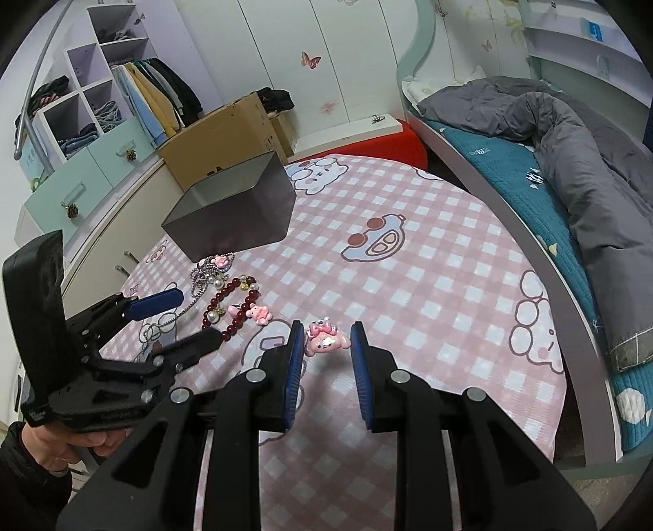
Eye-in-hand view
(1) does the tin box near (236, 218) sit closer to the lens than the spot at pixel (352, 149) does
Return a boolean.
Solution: True
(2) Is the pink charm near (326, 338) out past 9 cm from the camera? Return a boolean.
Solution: True
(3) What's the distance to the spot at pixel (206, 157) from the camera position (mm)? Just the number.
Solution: 909
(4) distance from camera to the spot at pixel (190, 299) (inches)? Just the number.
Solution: 9.9
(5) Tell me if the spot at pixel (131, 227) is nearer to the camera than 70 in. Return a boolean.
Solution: True
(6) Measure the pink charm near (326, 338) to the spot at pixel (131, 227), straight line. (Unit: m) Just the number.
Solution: 0.951
